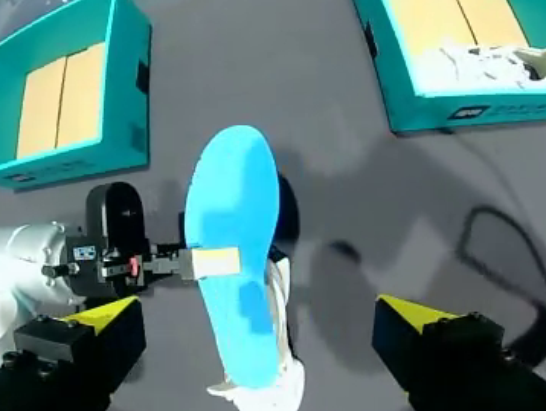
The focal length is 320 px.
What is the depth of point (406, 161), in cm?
45.7
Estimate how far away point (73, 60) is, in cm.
58.8
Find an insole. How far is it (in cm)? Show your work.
Location: (235, 226)
Edges: (191, 257), (268, 257)
Size in pixels = 268 - 191 = 77 px
Actual size ≈ 6.5 cm
Distance from the camera = focal length · actual size / size in pixels = 320 · 6.5 / 77 = 27.0 cm
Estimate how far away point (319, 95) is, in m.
0.49
